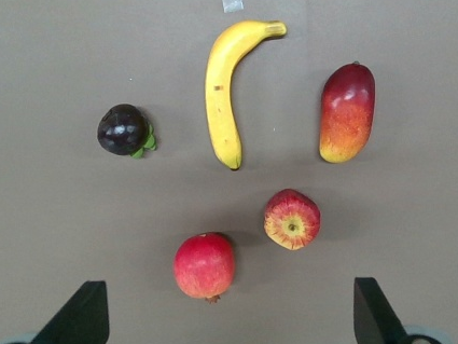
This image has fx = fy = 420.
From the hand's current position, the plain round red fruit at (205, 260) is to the left.
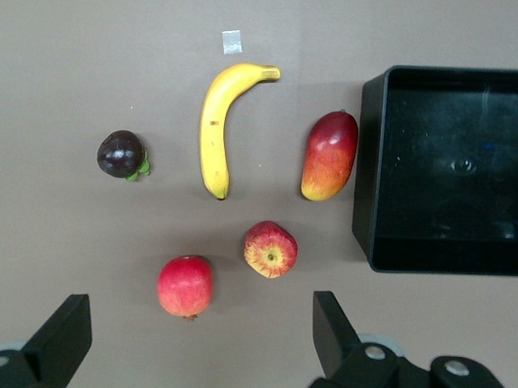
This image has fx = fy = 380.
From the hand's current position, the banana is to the right.
